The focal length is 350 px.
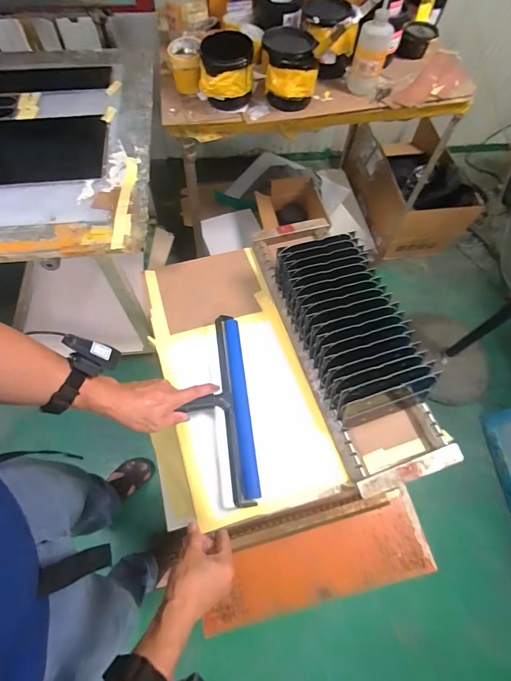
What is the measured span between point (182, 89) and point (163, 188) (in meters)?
0.84

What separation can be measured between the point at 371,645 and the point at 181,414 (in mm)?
1179

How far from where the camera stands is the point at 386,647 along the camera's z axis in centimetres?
120.6

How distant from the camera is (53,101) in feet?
2.64

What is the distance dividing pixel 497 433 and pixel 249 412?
1155 millimetres

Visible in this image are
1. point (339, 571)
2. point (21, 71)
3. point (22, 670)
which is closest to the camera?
point (22, 670)

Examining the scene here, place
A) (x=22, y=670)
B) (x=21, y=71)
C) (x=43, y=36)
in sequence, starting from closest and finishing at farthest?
(x=22, y=670)
(x=21, y=71)
(x=43, y=36)

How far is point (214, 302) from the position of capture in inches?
27.66

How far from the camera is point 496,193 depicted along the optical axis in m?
1.93

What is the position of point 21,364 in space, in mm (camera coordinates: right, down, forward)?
(-268, 25, 397)

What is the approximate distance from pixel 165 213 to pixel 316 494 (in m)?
1.54

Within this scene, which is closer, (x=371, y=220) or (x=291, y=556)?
(x=291, y=556)

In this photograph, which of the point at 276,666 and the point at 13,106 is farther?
the point at 276,666

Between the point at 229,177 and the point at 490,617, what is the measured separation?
2.11 meters

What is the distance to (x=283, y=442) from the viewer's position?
0.63 meters

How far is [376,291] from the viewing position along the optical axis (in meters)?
0.63

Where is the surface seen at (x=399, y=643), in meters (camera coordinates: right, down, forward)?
(0.452, 0.950, 1.204)

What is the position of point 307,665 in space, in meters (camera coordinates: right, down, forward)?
(0.157, 1.006, 1.182)

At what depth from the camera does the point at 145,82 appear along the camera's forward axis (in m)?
0.83

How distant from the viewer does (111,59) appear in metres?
0.90

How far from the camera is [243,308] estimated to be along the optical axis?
70.7 centimetres

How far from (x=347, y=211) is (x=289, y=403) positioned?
1315 mm

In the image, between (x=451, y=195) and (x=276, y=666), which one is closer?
(x=276, y=666)
